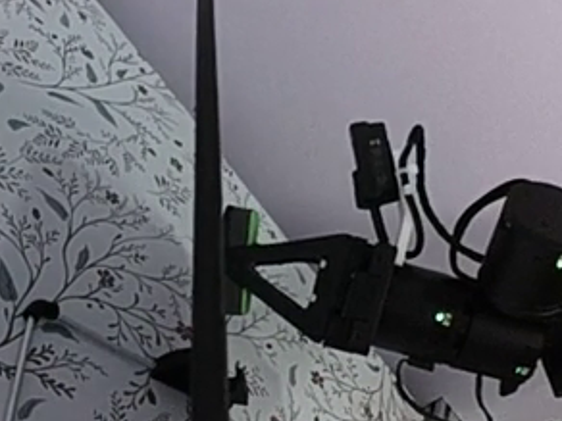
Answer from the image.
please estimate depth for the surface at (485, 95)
The distance between the camera and the surface at (485, 95) comes out to 0.685m.

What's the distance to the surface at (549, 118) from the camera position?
The distance between the camera and the surface at (549, 118) comes out to 0.667m.

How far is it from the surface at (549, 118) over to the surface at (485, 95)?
As the crow flies, the surface at (549, 118) to the surface at (485, 95) is 0.074m.

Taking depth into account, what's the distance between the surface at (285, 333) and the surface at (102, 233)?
The segment joining the surface at (285, 333) and the surface at (102, 233) has a length of 0.207m.

